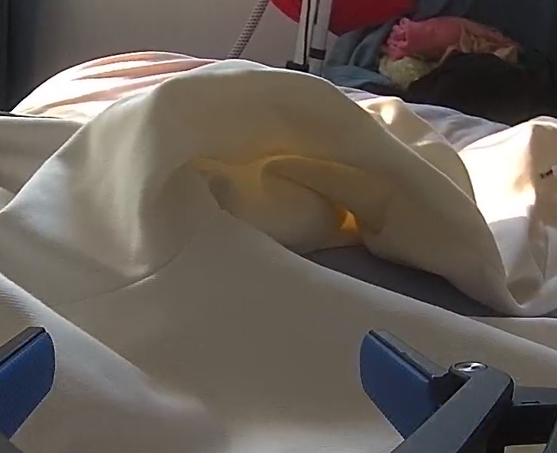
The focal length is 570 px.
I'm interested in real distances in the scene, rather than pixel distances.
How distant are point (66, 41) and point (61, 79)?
1321 millimetres

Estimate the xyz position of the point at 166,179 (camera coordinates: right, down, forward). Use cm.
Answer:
(-6.2, -2.6, 31.4)

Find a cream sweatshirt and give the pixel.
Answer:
(128,249)

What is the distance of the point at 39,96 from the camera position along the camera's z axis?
632 mm

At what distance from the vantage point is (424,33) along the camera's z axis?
147.2 cm

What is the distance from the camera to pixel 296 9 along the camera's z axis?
4.655 feet

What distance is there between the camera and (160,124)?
12.77 inches

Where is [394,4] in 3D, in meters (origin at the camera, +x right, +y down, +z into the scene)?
(0.316, -0.576, 1.400)

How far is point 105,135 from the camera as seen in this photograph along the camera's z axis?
0.341 metres

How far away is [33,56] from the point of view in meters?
1.810

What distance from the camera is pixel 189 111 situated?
0.330m

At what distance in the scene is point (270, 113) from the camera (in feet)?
1.115
